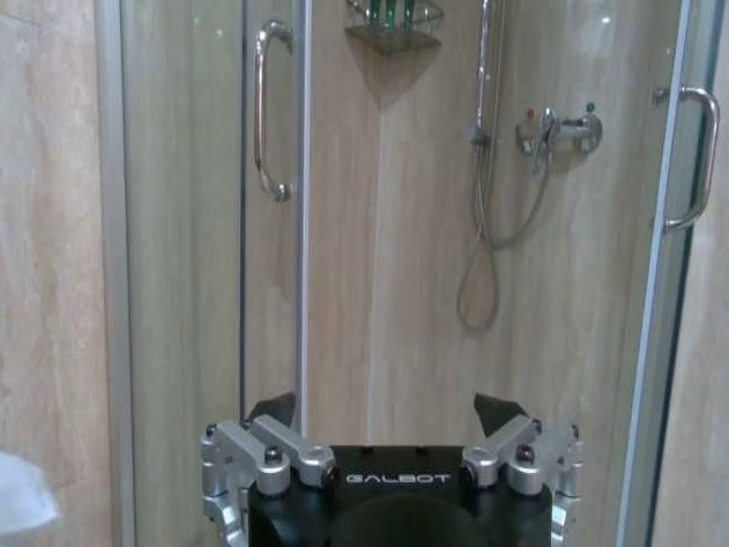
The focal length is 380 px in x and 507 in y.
> From the camera's viewpoint, is the point at (132,477) closer in than the point at (225,117)? (yes/no)
no
> Am I right that the point at (244,93) is closer to the camera than the point at (460,81), or not? (yes/no)
yes
> Depth of the point at (357,193) minus depth of the point at (84,41), in centimeters?
58.7 cm
> Let me know the depth of the point at (318,103). (Unit: centimeters)
102.0 cm
